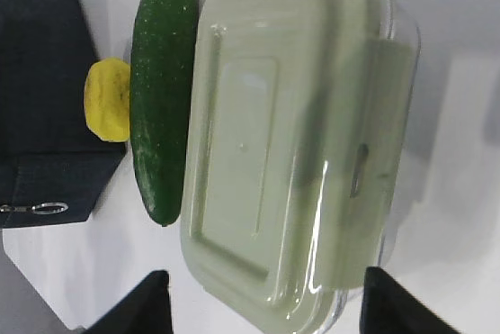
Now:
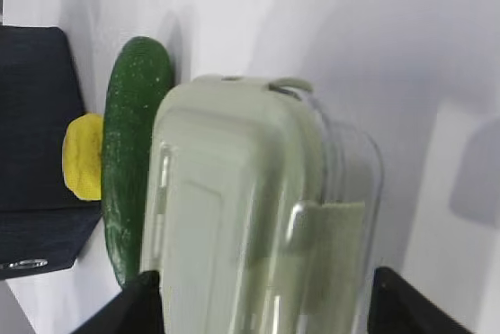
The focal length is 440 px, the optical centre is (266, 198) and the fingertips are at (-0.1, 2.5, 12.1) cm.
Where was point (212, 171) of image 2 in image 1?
[267, 41]
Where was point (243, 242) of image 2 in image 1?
[303, 84]
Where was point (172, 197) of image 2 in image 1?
[223, 79]
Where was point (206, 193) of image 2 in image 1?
[260, 60]
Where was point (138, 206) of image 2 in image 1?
[166, 130]
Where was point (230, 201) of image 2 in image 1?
[287, 59]
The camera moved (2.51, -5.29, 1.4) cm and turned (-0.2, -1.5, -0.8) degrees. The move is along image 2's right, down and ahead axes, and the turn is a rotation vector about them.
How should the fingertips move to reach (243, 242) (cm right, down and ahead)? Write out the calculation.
In image 1: (303, 84)
Lens distortion: small
Without the rotation = (303, 84) rotated by (0.2, 1.5, 0.8) degrees = (316, 83)
Disparity in y = 83 - 242 = -159 px
Pixels from centre = 83 - 198 = -115 px
Depth = (focal length * move down - pixels from centre * move ahead) / disparity = (440 * (-5.29) - (-115) * 1.4) / (-159) = (-2327.6 - (-161)) / (-159) = -2166.6 / (-159) = 13.6 cm
Right of the camera = (x - centre x) * depth / focal length = (243 - 266) * 13.6 / 440 = -0.7 cm
Down from the camera = (y - centre y) * depth / focal length = (242 - 198) * 13.6 / 440 = 1.4 cm
Offset = (right, down, depth) - fingertips = (-0.7, 1.4, 13.6) - (-0.1, 2.5, 12.1) = (-0.6, -1.1, 1.5) cm
Would the fingertips close on that exact spot? no
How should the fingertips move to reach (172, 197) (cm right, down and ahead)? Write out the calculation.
In image 1: (223, 79)
Lens distortion: small
Without the rotation = (223, 79) rotated by (0.2, 1.5, 0.8) degrees = (236, 77)
Disparity in y = 77 - 197 = -120 px
Pixels from centre = 77 - 198 = -121 px
Depth = (focal length * move down - pixels from centre * move ahead) / disparity = (440 * (-5.29) - (-121) * 1.4) / (-120) = (-2327.6 - (-169.4)) / (-120) = -2158.2 / (-120) = 18.0 cm
Right of the camera = (x - centre x) * depth / focal length = (172 - 266) * 18.0 / 440 = -3.8 cm
Down from the camera = (y - centre y) * depth / focal length = (197 - 198) * 18.0 / 440 = 0.0 cm
Offset = (right, down, depth) - fingertips = (-3.8, 0.0, 18.0) - (-0.1, 2.5, 12.1) = (-3.7, -2.5, 5.9) cm
Would the fingertips close on that exact spot? no
